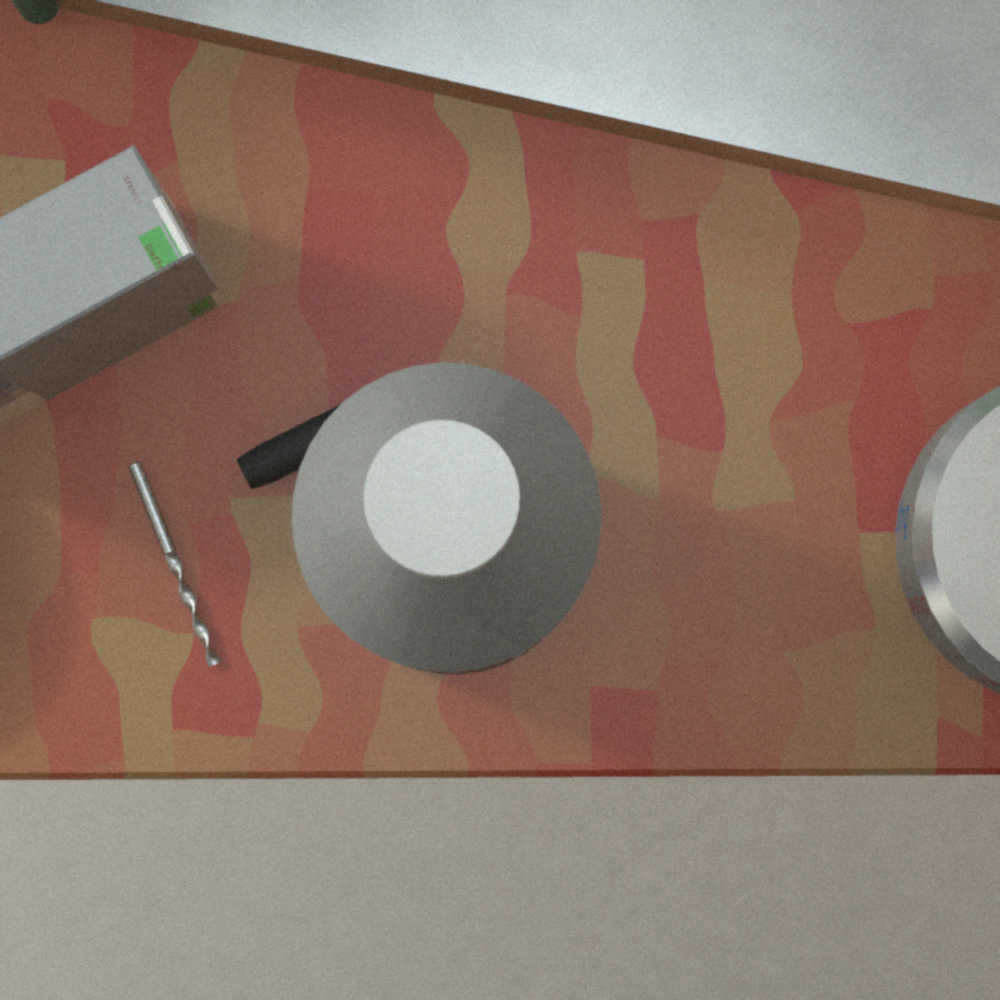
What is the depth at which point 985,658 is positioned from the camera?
595mm

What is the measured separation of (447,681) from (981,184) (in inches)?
7.40

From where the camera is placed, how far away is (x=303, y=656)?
2.060 feet

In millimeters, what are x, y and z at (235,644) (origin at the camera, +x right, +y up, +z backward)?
(-69, -38, -628)

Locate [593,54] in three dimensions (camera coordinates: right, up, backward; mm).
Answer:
(24, 115, -623)

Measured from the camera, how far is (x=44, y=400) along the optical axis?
630 millimetres

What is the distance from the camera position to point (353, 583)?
499mm

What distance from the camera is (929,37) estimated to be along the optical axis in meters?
0.623

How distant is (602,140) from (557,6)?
3.8 cm

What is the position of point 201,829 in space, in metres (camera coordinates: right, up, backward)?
(-0.167, -0.184, -1.350)

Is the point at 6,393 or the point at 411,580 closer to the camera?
the point at 411,580

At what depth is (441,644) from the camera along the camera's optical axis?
19.84 inches

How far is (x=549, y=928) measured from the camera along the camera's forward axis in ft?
4.419

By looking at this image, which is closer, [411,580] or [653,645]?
[411,580]

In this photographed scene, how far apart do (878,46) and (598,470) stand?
131mm

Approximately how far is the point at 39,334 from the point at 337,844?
821mm

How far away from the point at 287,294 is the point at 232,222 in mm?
24

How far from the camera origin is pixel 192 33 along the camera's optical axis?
2.083ft

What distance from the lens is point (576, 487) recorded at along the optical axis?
507 millimetres

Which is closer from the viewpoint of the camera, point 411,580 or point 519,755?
point 411,580

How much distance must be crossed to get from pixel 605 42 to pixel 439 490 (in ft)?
0.656
